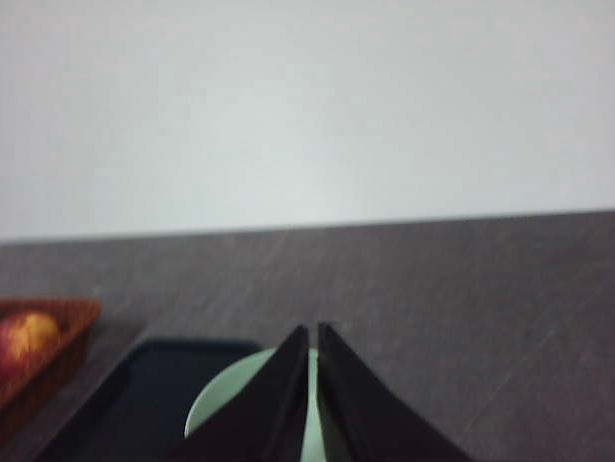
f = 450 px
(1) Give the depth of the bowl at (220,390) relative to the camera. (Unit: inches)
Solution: around 15.4in
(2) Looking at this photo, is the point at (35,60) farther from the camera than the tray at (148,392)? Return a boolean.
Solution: true
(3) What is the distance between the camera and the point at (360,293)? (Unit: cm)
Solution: around 57.7cm
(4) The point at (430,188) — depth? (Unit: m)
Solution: around 0.708m
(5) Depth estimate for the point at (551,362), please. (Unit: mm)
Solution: around 421mm
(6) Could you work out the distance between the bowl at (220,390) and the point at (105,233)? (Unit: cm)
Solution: around 62.5cm
